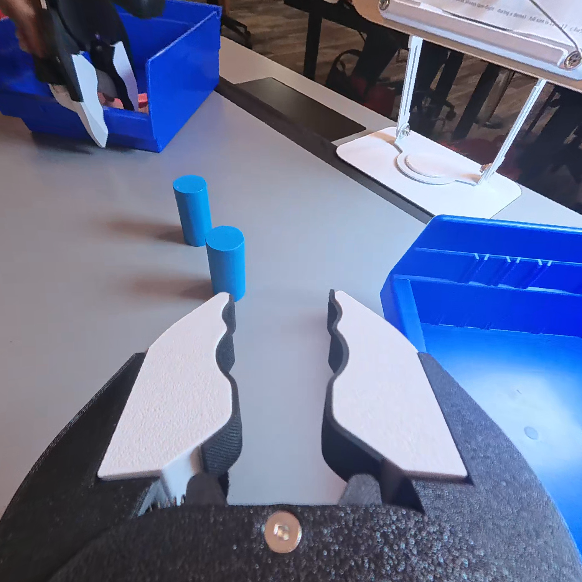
measured depth of the spot at pixel [9, 300]: 25 centimeters.
nearer item, the spot at pixel [347, 15] vs the spot at pixel [14, 405]: The spot at pixel [14, 405].
the spot at pixel [316, 453] depth value: 20 centimeters.
range to the spot at pixel [21, 500]: 5 centimeters.
the spot at pixel [65, 147] depth (from camera): 42 centimeters.
camera range to the spot at pixel [99, 221]: 33 centimeters.
distance the spot at pixel [65, 147] to the spot at pixel [347, 15]: 195 centimeters.
